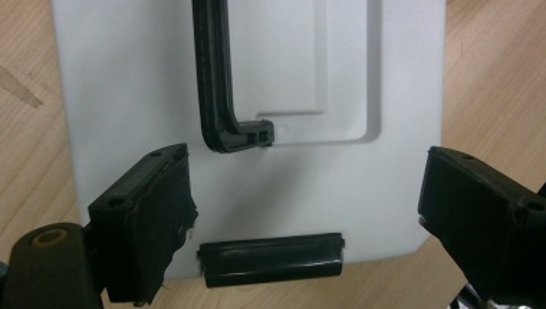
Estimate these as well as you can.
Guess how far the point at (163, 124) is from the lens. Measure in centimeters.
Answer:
13.9 centimeters
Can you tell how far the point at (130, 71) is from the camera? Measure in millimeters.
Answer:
135 millimeters
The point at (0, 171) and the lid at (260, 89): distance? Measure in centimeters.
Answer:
14.1 centimeters
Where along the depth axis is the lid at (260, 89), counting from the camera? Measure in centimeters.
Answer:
14.3 centimeters
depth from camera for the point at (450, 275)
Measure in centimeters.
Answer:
19.3 centimeters
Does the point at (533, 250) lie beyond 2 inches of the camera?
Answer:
yes
